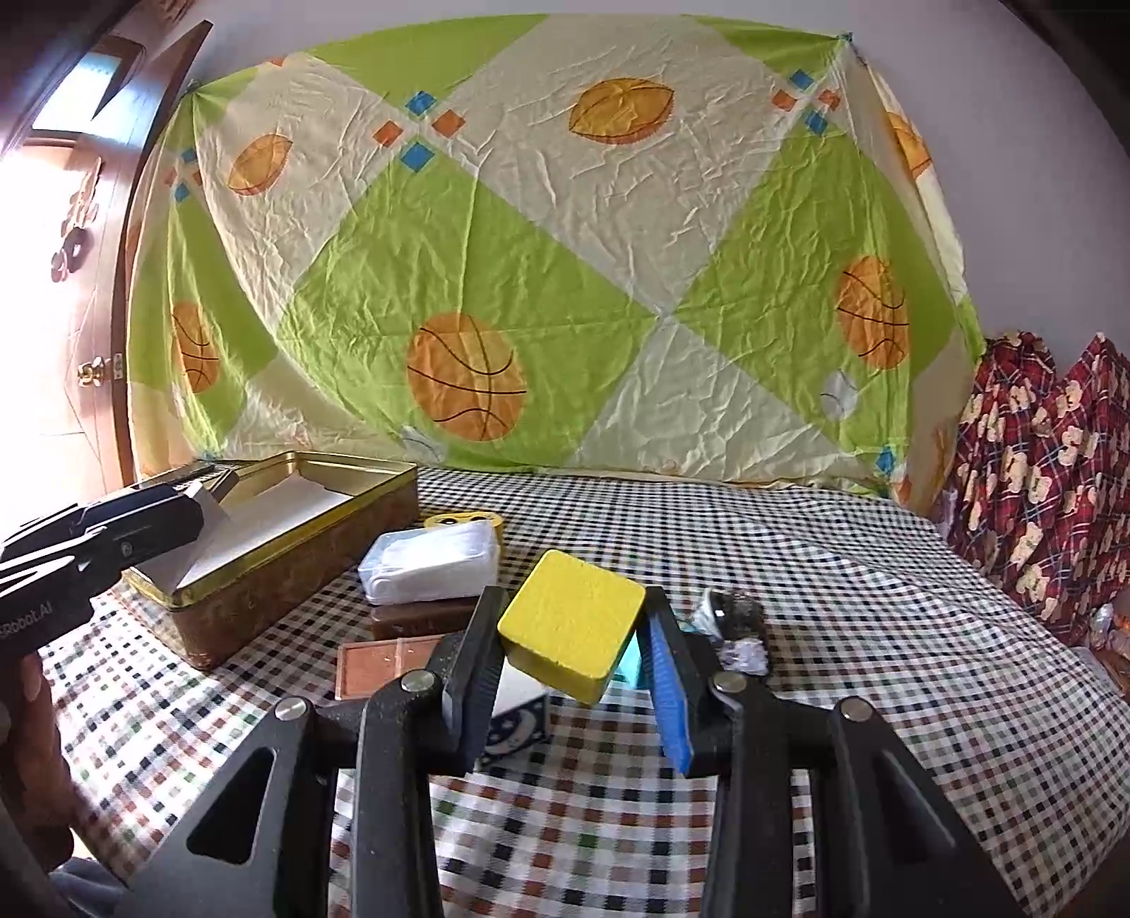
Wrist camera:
Operator: Tell me the width of the yellow block at pixel (566, 626) in the real world. Give it in centimetres. Answer in JSON.
Robot: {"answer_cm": 2.9}
